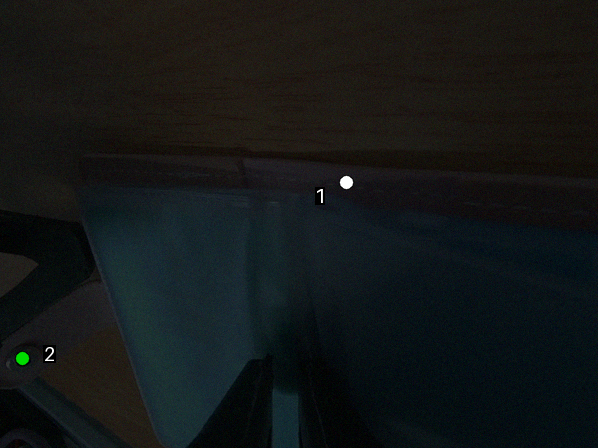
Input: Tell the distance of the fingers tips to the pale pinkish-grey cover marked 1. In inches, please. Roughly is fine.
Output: 2 in
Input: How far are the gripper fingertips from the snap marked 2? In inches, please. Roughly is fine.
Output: 3 in
